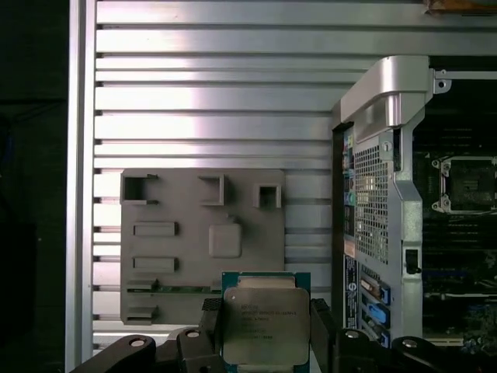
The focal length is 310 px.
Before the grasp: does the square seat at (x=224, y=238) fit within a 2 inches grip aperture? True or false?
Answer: true
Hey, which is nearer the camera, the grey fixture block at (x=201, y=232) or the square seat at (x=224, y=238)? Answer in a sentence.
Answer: Looking at the grey fixture block at (x=201, y=232) and the square seat at (x=224, y=238), what sits nearer the lens is the square seat.
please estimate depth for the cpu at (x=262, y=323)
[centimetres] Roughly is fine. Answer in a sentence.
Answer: Along the camera's viewing axis, the cpu at (x=262, y=323) is 15 centimetres out.
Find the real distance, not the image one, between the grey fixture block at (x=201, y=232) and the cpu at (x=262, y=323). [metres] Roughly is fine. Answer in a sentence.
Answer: The distance from the grey fixture block at (x=201, y=232) to the cpu at (x=262, y=323) is 0.27 metres.
